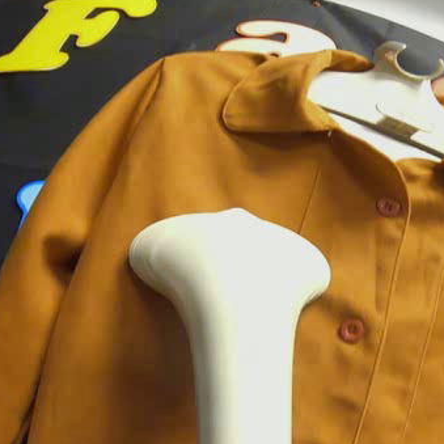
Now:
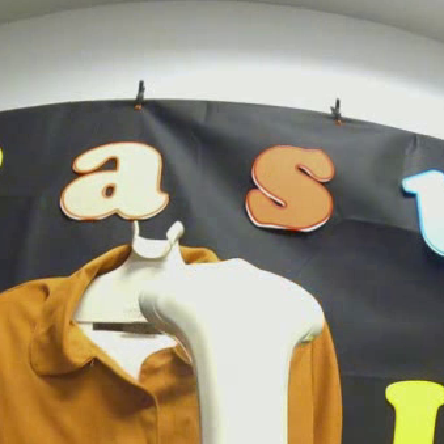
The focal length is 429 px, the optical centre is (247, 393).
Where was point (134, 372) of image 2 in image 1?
[391, 160]
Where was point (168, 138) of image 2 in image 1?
[344, 35]
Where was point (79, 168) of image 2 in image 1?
[243, 31]
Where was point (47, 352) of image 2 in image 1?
[260, 106]
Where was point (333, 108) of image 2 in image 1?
out of view
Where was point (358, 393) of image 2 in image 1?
out of view
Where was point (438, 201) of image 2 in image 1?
out of view
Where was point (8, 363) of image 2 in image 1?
[178, 111]
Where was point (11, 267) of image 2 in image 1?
hidden
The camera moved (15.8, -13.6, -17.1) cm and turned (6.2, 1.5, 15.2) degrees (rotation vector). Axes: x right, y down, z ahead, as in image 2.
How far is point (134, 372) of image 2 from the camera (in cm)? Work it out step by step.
Same point in image 1: (391, 160)
Lens distortion: too large to triangulate
Depth by eye ~ 43.1 cm
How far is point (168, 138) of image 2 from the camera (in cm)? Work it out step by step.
Same point in image 1: (344, 35)
Lens distortion: too large to triangulate
Depth by eye ~ 82.8 cm
